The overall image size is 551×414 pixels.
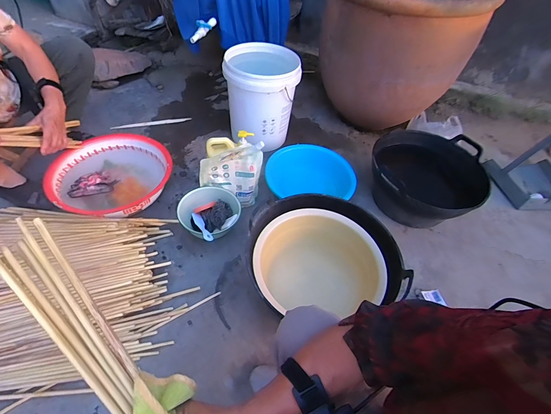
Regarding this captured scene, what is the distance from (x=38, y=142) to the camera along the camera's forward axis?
82.1 centimetres

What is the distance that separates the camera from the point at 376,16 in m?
0.92

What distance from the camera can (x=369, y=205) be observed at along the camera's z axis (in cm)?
108.2

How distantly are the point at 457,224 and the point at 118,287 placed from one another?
108.5 cm

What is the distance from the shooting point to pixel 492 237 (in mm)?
961

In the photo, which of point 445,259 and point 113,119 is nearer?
point 445,259

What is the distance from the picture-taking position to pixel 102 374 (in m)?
0.33

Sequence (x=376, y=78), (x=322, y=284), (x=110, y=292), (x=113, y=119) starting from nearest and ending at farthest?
(x=110, y=292) < (x=322, y=284) < (x=376, y=78) < (x=113, y=119)

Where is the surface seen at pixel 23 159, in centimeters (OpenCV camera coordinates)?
(-92.8, -17.3, 107.9)

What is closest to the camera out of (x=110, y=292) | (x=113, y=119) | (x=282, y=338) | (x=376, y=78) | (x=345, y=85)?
(x=282, y=338)

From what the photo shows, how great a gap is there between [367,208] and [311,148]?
12.36 inches

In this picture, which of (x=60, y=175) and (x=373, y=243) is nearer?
(x=373, y=243)

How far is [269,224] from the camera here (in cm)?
92.2

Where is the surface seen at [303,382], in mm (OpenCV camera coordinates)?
(34, 210, 351)

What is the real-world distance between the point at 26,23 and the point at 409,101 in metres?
1.99

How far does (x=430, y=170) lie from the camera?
40.00 inches

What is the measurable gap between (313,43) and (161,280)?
5.044ft

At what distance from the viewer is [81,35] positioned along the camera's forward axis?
5.252ft

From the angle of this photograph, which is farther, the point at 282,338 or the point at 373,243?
the point at 373,243

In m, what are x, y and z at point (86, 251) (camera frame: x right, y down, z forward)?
(-0.533, 0.127, 0.824)

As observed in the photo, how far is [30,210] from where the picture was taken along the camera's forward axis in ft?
3.02

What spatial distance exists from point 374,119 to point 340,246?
0.66 meters

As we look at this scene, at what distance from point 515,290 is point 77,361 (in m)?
1.08
